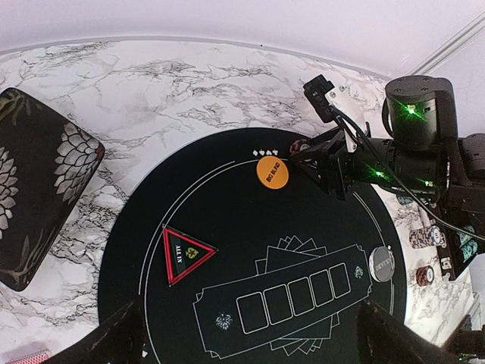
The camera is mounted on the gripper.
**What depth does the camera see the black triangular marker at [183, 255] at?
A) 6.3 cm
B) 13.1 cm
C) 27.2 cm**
C

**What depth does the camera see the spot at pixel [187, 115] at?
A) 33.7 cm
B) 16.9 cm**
A

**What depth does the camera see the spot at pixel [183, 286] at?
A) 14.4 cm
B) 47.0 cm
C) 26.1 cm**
C

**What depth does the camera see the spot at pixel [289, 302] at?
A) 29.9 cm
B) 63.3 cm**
A

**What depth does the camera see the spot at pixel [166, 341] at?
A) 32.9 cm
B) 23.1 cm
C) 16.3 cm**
B

